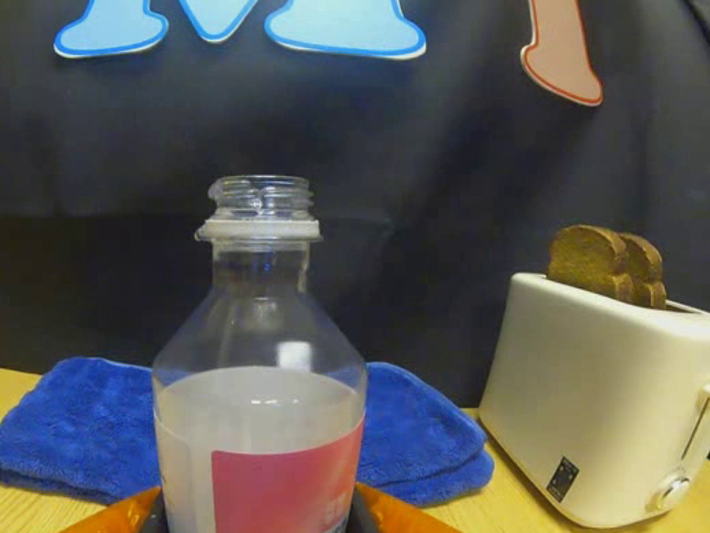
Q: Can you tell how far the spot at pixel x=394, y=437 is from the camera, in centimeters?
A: 28.2 centimeters.
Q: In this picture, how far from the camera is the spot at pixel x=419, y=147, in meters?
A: 0.397 meters.
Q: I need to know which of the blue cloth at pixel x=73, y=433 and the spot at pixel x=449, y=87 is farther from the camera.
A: The spot at pixel x=449, y=87.
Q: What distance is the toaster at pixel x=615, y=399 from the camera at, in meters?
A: 0.217 meters.
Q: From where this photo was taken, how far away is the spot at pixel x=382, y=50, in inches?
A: 14.9 inches.
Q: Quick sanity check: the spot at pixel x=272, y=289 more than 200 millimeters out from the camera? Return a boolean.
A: False
